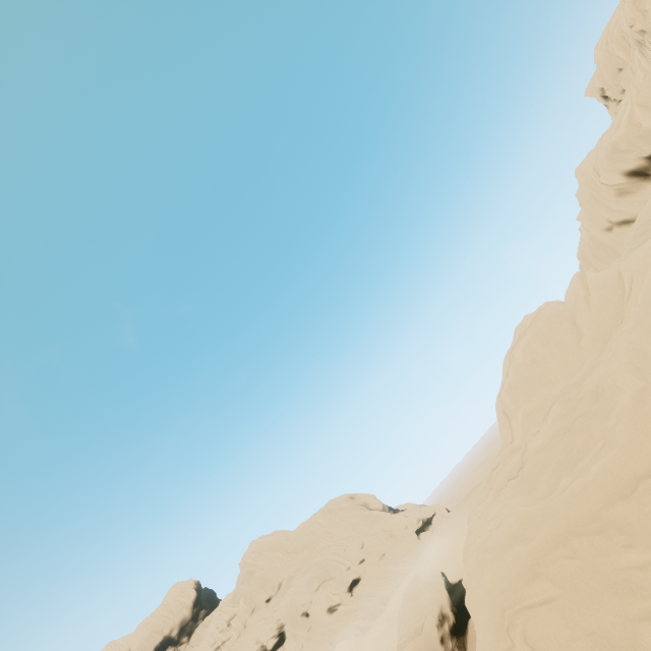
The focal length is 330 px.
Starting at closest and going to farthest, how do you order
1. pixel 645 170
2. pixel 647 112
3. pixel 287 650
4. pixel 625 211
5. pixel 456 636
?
1. pixel 647 112
2. pixel 645 170
3. pixel 625 211
4. pixel 456 636
5. pixel 287 650

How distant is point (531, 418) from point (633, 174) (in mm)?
21042

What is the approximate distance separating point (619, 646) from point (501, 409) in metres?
10.8

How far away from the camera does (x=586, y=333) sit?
16.1m

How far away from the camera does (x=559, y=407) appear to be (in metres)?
15.4

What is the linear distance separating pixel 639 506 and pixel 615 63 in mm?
37322

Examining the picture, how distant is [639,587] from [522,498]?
4927mm

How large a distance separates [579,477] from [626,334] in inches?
242

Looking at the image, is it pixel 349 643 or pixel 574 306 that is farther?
pixel 349 643

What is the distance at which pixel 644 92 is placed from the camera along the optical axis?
21594 millimetres

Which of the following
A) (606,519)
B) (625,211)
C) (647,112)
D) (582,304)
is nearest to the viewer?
(606,519)

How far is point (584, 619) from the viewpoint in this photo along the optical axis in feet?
34.4

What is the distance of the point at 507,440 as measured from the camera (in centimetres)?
1923

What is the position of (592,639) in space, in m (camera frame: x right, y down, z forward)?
(8.33, 9.79, 10.16)

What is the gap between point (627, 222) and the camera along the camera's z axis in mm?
26203

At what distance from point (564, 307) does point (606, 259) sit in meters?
17.7

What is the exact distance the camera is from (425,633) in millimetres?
31203

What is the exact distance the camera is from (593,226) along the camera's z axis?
94.3ft

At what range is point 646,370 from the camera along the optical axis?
12.3 m

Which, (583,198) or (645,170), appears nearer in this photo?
(645,170)

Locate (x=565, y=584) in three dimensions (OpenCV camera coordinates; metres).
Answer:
(8.42, 9.10, 11.44)

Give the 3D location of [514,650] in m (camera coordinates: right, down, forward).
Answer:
(7.06, 12.15, 12.17)

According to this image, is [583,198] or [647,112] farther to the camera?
[583,198]
